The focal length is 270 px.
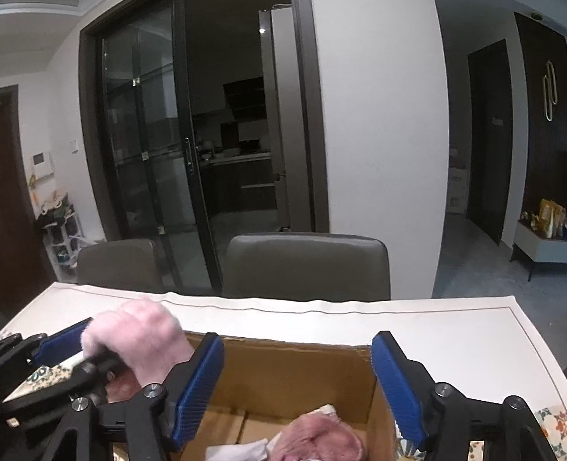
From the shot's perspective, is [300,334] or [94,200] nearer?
[300,334]

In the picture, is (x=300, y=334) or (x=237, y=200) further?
(x=237, y=200)

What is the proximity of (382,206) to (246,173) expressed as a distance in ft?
7.681

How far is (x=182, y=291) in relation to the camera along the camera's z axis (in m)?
1.819

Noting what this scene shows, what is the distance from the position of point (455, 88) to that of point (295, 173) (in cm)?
277.6

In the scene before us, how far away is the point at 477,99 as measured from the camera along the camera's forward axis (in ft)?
7.332

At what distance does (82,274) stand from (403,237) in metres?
1.372

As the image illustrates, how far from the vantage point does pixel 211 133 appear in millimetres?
3525

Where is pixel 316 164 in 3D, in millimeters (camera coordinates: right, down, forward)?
(149, -309, 1225)

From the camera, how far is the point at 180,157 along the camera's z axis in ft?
4.850

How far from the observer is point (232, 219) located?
3248 millimetres

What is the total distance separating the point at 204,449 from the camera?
0.240m

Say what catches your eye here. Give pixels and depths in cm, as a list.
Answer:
- headband [139,338]: 11.7 cm

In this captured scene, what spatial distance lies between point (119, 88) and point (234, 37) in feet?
6.949

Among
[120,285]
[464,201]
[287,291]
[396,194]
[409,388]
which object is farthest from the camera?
[464,201]

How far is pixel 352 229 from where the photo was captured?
1.301 metres

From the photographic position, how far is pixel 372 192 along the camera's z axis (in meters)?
1.212

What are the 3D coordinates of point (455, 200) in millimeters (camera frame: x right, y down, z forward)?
(2104, -436, 2860)
